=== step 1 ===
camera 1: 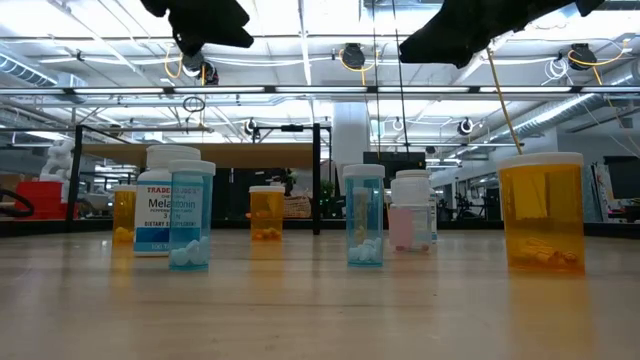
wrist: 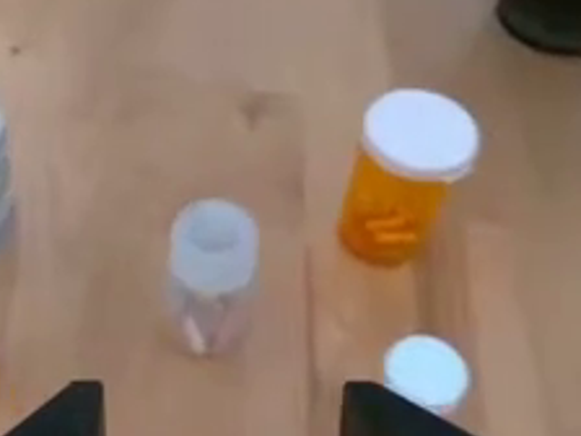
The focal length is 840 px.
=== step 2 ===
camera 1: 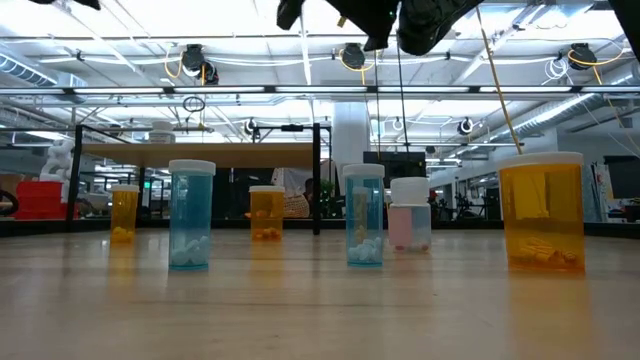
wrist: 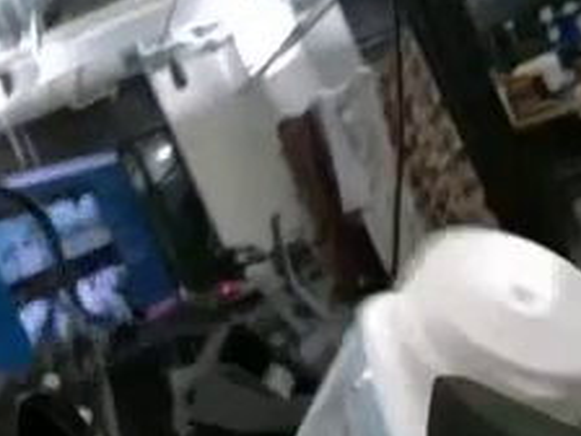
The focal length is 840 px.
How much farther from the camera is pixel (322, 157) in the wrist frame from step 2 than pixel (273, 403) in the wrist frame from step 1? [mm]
5302

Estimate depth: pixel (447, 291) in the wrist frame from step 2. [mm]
168

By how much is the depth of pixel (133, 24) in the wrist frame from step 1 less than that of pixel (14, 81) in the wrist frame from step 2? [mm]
4593

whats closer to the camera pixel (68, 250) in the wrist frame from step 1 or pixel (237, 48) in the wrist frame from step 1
pixel (68, 250) in the wrist frame from step 1

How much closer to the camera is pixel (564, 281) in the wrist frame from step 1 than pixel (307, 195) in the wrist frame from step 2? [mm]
5203

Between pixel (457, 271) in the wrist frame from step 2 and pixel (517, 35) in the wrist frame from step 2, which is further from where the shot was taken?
pixel (517, 35) in the wrist frame from step 2

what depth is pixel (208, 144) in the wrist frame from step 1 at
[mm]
415

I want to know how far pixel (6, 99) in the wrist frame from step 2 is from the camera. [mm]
5061

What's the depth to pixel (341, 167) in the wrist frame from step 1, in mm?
419

